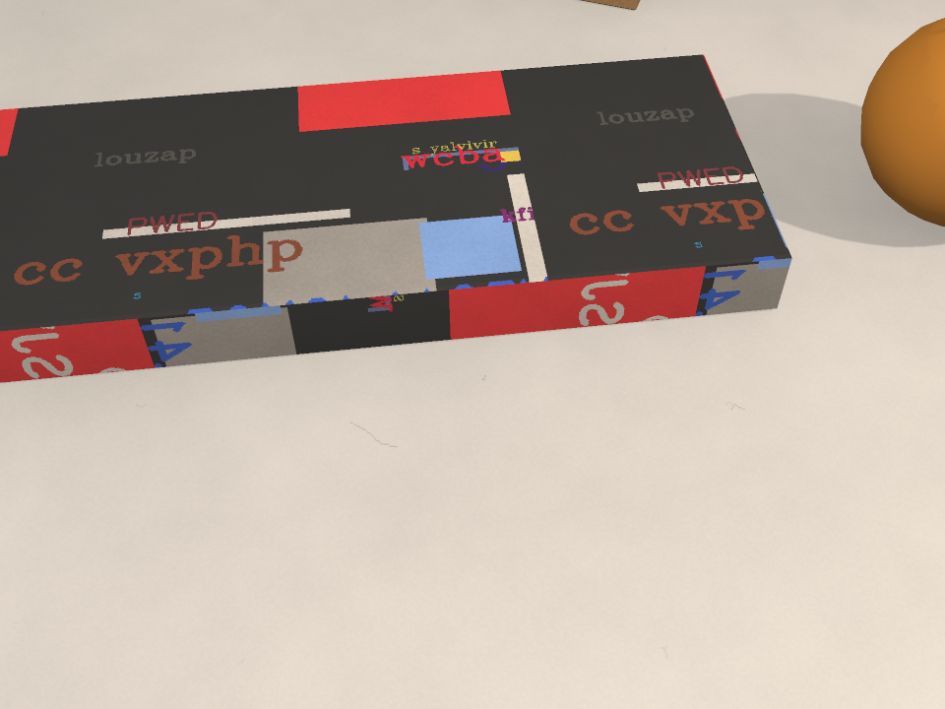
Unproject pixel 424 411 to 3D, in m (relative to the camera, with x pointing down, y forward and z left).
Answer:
(0.014, 0.276, 0.012)

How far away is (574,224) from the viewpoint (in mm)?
289

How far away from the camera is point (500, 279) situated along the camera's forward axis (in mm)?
276

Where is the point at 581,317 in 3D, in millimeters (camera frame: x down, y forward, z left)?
(-10, 289, -29)

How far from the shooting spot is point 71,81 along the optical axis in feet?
1.20

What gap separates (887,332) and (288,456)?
159mm

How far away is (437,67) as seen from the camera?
0.37m

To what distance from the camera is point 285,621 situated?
23.9 cm

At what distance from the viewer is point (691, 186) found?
298 millimetres

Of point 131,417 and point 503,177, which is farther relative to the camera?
point 503,177

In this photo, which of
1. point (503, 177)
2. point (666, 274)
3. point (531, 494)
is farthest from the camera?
point (503, 177)

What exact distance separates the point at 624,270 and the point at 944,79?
0.314ft

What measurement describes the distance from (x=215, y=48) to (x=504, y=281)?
0.16 meters

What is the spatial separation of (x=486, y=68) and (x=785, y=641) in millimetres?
214

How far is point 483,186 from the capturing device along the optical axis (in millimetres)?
299

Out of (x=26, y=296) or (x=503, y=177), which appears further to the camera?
(x=503, y=177)

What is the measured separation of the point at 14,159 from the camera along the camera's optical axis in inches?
12.12

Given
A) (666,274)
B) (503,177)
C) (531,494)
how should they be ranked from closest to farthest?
(531,494) < (666,274) < (503,177)

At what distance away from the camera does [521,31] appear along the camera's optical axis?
0.38 m

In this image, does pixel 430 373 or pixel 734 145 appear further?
pixel 734 145

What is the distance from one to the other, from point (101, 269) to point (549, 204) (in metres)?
0.12

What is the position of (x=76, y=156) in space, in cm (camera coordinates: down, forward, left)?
(-5.6, 30.9, 11.1)

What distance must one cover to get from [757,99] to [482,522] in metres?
0.18
